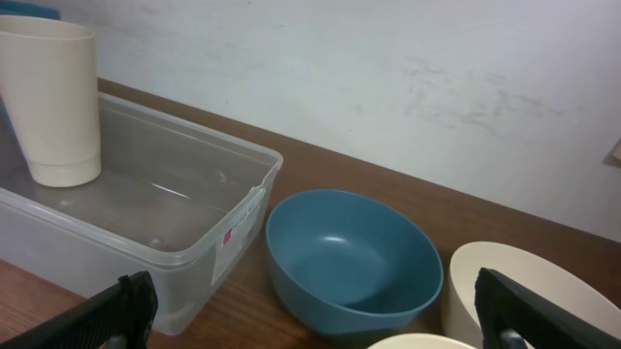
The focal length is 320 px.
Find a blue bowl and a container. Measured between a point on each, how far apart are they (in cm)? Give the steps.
Blue bowl: pixel (356, 274), depth ≈ 34.7 cm
Container: pixel (165, 218), depth ≈ 36.1 cm
Gap in the image plane ≈ 22.6 cm
Depth gap = 36.1 - 34.7 = 1.4 cm
Total distance = sqrt(gap in the image plane^2 + depth gap^2) = sqrt(22.6^2 + 1.4^2) = 22.6 cm
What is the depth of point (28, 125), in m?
0.305
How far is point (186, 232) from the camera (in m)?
0.350
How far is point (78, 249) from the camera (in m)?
0.213
